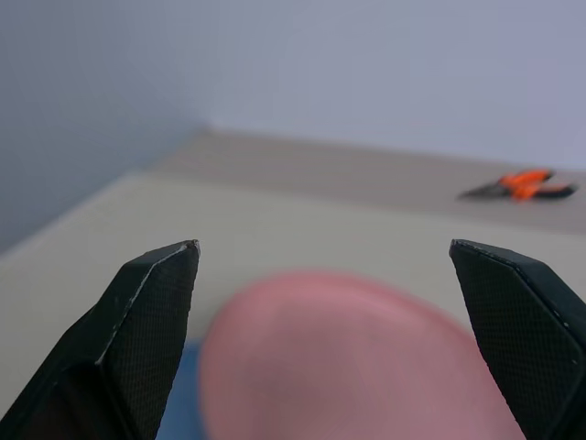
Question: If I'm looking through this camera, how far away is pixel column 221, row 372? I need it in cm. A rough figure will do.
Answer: 21 cm

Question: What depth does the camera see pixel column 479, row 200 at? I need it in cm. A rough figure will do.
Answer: 46 cm

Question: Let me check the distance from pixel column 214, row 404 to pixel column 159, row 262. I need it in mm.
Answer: 149 mm

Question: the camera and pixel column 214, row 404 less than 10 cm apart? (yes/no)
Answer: no

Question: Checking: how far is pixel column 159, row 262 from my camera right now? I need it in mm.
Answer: 76 mm

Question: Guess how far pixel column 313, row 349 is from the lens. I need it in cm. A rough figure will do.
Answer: 24 cm

